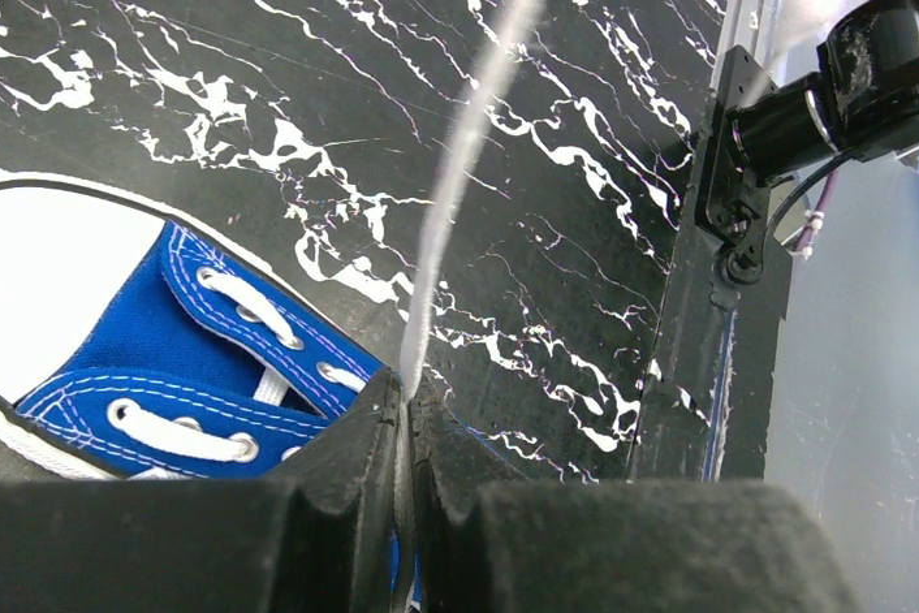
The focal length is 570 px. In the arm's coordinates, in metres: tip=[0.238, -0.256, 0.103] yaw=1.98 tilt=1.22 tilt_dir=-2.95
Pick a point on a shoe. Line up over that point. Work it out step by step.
Shoe: at (117, 352)
Going straight down, the gripper lands at: (292, 416)
Offset right in the image ~ -0.067 m
Offset up in the image ~ 0.009 m
Image right, in the arm's axes = (cos(yaw), sin(yaw)) = (cos(1.98), sin(1.98)) = (-0.398, 0.917)
Image up, in the arm's axes = (-sin(yaw), cos(yaw)) = (-0.917, -0.398)
Move = offset right * image right + offset up * image up = -0.067 * (-0.398, 0.917) + 0.009 * (-0.917, -0.398) = (0.018, -0.065) m
New position = tip + move = (0.238, -0.256) + (0.018, -0.065) = (0.256, -0.321) m
Distance to move = sqrt(0.018**2 + (-0.065)**2) = 0.067 m
Lined up before moving (within 0.02 m)? 0.067 >= 0.02, so no
